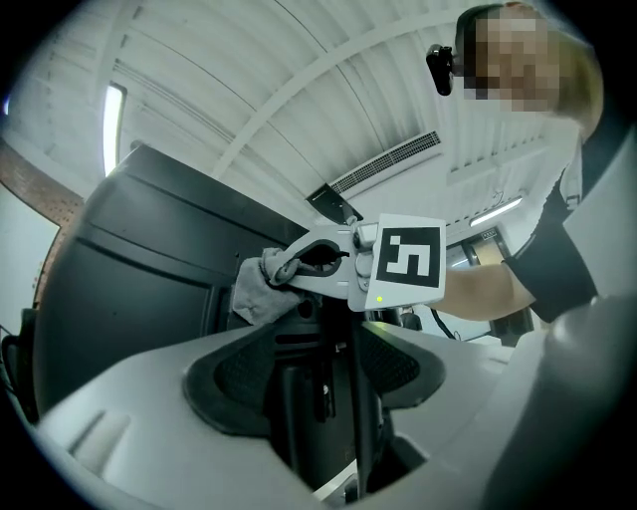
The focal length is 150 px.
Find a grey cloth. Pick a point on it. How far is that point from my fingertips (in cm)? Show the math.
Where the fingertips would meet: pixel (328, 321), depth ≈ 11.0 cm
Grey cloth: pixel (257, 302), depth ≈ 17.6 cm
Forward = object depth − fingertip depth = 17.6 − 11.0 = 6.6 cm
Right of the fingertips ≈ -8.4 cm
Down from the fingertips ≈ 0.9 cm
Straight-line distance = √(forward² + right² + down²) = √(6.6² + (-8.4)² + 0.9²) = 10.7 cm
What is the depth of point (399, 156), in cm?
113.3
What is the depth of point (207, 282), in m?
0.205
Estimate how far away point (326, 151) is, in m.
1.345
